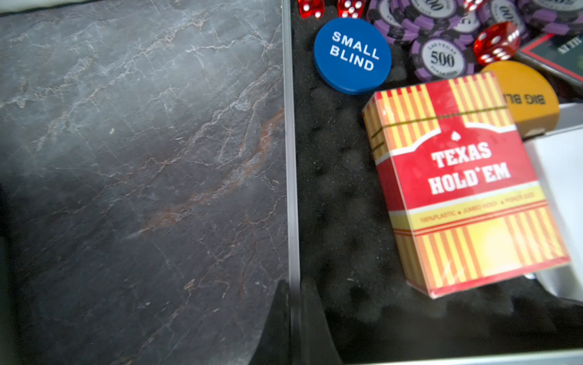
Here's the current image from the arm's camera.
Operator: Compute the depth of the card deck at <467, 189> in camera coordinates. [inches]
Robot: 3.6 inches
Operator: Calculate the distance from the point at <206, 338> to the card deck at <467, 189>. [inches]
Robot: 5.8 inches
Operator: Depth-wise, the point at <341, 24> or the point at <439, 207>: which comes first?
Robot: the point at <439, 207>
Operator: Check: the point at <337, 187> nearer than 3 inches to camera? Return a boolean.
Robot: false
Operator: Which one is closer up, the point at <206, 338> or the point at <127, 120>?
Robot: the point at <206, 338>
Operator: Estimate the distance between the camera and the point at <140, 142>. [inches]
Robot: 5.1 inches
Operator: Estimate the distance between the camera and the point at <502, 245>. [inches]
Robot: 3.4 inches
